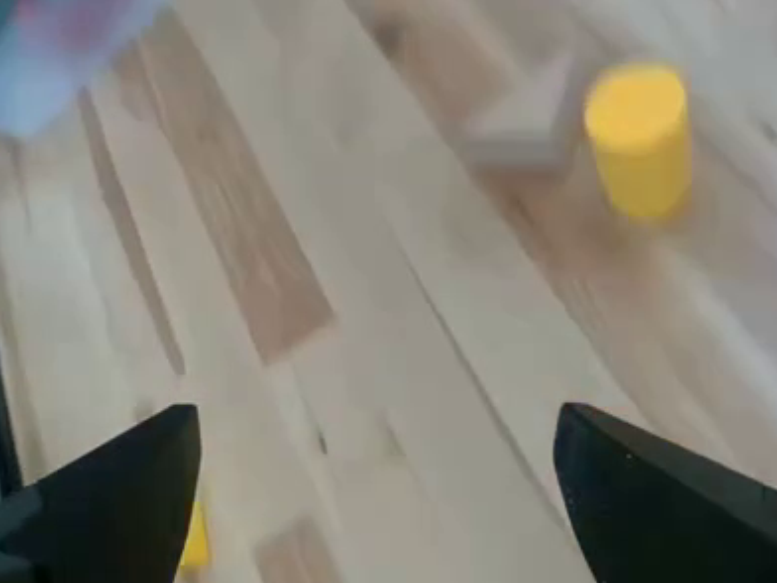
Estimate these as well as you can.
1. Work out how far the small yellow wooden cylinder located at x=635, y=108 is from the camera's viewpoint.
201 millimetres
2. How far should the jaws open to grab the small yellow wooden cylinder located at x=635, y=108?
29 millimetres
